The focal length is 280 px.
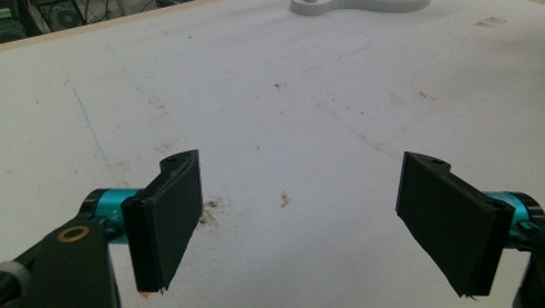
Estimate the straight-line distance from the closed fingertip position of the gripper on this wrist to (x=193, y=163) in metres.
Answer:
0.041

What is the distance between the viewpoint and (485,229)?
2.53 inches

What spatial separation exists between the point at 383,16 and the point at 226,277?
1.510ft

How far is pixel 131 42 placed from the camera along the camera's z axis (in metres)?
0.362

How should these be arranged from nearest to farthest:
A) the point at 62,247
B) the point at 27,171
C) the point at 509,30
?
the point at 62,247
the point at 27,171
the point at 509,30

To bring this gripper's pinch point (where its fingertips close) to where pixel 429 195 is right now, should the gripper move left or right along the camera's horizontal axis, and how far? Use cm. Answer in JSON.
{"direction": "right", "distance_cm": 3.8}

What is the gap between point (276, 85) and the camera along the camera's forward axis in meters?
0.296

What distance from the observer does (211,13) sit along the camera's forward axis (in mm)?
436

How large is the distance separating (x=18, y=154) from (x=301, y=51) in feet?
0.988

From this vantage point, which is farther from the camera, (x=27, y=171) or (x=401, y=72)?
(x=401, y=72)

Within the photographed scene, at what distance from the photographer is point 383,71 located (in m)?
0.324

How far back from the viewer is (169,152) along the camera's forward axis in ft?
0.736

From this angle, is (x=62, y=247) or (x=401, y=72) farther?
(x=401, y=72)

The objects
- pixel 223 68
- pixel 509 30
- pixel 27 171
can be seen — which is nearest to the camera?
pixel 27 171

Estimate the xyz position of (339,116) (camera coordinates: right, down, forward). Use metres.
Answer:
(0.063, -0.036, 0.261)

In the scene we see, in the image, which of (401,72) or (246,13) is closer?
(401,72)

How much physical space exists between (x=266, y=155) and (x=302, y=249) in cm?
8.2

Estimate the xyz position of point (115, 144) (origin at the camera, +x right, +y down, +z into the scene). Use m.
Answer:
(-0.130, -0.008, 0.230)

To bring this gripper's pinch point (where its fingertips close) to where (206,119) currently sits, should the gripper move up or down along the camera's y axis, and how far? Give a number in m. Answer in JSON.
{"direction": "up", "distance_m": 0.039}

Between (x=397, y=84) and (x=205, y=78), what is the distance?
0.691 feet

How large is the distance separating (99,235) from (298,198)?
0.472ft

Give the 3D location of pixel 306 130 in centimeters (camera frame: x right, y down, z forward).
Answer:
(3.0, -2.1, 24.6)

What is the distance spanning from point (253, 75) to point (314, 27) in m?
0.160

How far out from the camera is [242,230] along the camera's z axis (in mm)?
177

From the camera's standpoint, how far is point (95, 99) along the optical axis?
0.898ft

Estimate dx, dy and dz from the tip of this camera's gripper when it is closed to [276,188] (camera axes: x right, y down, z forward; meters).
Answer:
(-0.006, 0.017, 0.087)

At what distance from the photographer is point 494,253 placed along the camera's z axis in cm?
6.5
